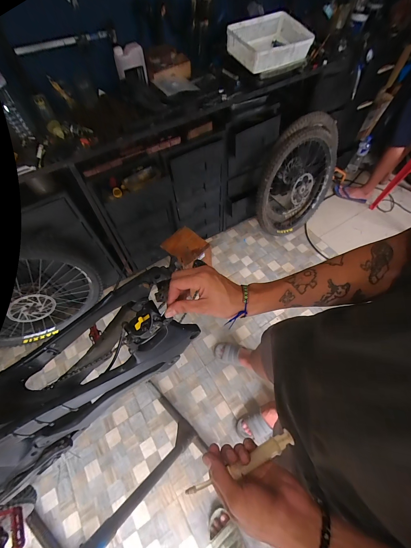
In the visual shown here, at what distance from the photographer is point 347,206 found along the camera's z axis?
1948 millimetres

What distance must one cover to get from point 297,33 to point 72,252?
1662 mm

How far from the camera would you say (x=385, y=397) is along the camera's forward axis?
230 millimetres

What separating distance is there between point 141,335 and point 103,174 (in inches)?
41.02

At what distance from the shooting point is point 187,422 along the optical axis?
1.216 meters

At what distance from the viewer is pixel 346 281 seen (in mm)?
354

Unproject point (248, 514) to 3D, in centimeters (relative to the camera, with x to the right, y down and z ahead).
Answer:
(5.1, 28.2, 27.2)

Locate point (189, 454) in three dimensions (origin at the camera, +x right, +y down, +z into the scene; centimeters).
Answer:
(-8.2, 90.5, 116.5)

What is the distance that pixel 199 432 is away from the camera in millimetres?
1189

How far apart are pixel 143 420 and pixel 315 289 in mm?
1265

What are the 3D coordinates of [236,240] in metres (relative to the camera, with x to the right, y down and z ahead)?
(0.241, -0.257, 1.801)

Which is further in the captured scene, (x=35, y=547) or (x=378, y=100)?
(x=378, y=100)

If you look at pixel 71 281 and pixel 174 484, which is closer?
pixel 174 484

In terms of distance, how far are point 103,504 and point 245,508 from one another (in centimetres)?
122.5

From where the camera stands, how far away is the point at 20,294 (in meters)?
1.116

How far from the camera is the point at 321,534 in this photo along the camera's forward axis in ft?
0.826

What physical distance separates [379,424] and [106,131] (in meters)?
1.189

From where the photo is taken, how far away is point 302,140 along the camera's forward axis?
1352 millimetres

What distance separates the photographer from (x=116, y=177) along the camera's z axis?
1.174 metres

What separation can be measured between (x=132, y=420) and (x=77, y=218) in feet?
3.535

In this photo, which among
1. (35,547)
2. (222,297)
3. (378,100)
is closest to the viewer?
(222,297)

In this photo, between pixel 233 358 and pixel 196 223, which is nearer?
pixel 233 358

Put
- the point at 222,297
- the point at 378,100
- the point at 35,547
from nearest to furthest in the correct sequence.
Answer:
the point at 222,297, the point at 35,547, the point at 378,100
